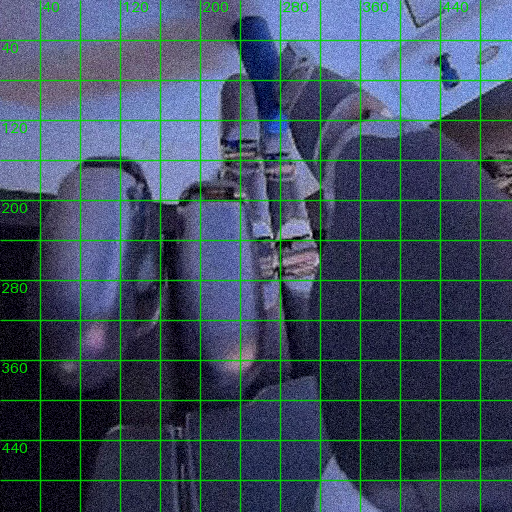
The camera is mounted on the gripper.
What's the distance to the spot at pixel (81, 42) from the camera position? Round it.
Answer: About 12 cm from the camera.
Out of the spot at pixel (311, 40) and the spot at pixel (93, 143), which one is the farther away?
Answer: The spot at pixel (93, 143).
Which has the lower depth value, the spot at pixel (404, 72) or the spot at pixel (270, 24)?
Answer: Closer: the spot at pixel (270, 24)
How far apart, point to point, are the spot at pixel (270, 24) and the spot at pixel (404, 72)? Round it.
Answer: Best guess: 11 cm.
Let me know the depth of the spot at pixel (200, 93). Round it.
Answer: The spot at pixel (200, 93) sits about 17 cm away.
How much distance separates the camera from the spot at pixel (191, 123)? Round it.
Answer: Around 20 cm.
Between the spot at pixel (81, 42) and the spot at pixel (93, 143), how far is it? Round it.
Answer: The distance is about 7 cm.
